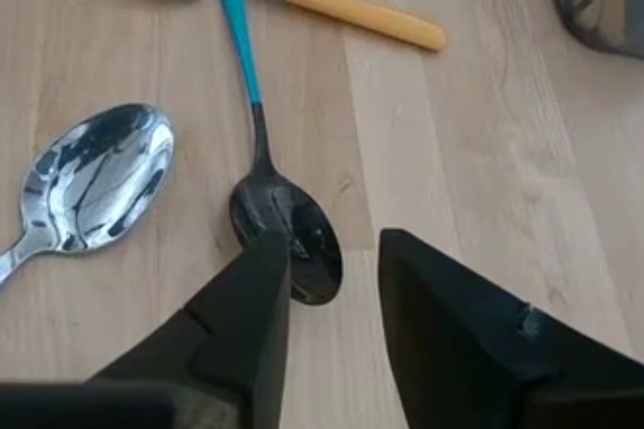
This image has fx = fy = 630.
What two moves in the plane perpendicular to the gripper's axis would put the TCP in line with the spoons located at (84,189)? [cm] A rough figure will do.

Move the gripper 7 cm left and 3 cm down.

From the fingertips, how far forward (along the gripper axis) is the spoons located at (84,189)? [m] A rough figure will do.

0.10 m more.

